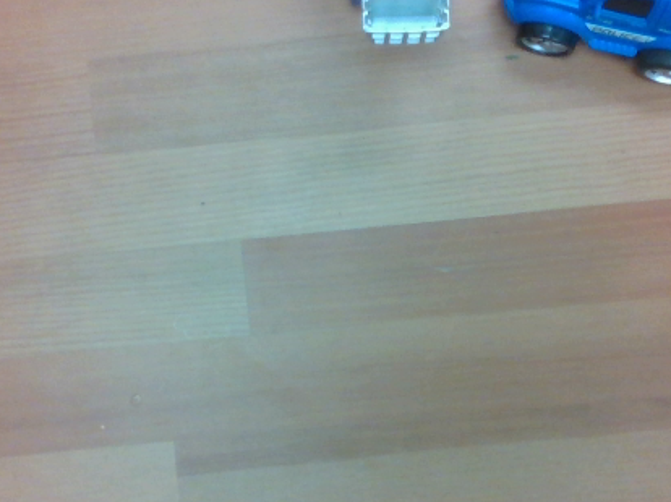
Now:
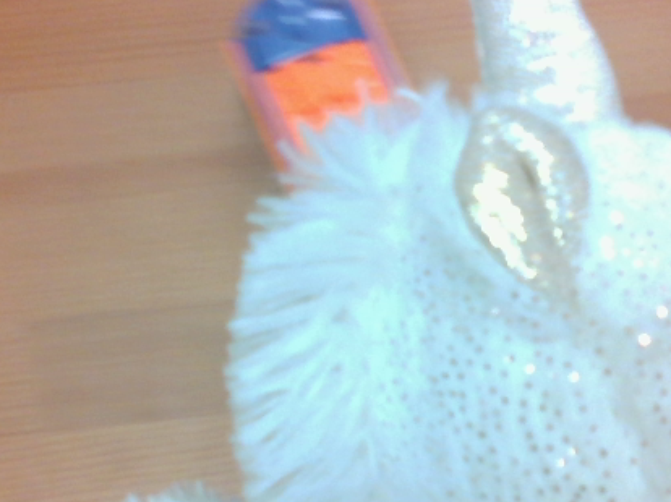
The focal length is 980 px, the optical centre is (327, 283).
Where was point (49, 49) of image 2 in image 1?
out of view
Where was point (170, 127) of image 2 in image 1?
out of view
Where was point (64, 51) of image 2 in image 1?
out of view
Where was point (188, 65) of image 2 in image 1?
out of view
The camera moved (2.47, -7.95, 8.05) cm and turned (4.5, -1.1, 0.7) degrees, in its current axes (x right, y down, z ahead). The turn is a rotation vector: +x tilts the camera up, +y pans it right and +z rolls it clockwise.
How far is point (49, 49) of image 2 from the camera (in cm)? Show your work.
Same point in image 1: out of view, so can't triangulate
Depth ≈ 39.9 cm
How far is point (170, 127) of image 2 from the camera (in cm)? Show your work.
Same point in image 1: out of view, so can't triangulate
Depth ≈ 39.1 cm
